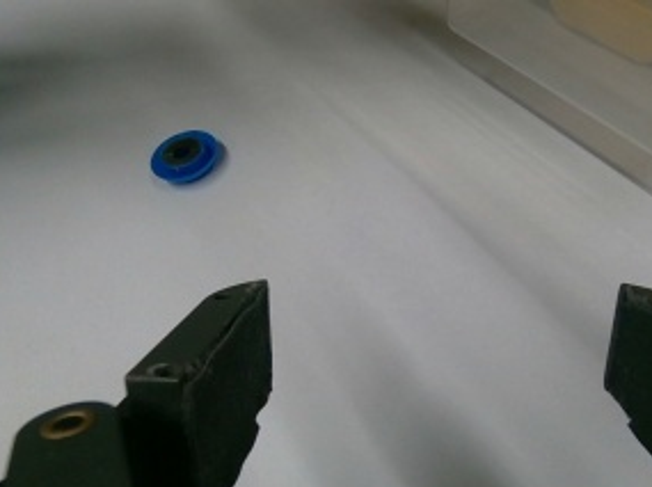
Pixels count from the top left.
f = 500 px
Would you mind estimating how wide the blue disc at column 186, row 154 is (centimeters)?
Around 2.6 centimeters, I'd say.

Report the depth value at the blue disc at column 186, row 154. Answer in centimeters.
I'd estimate 21.4 centimeters.

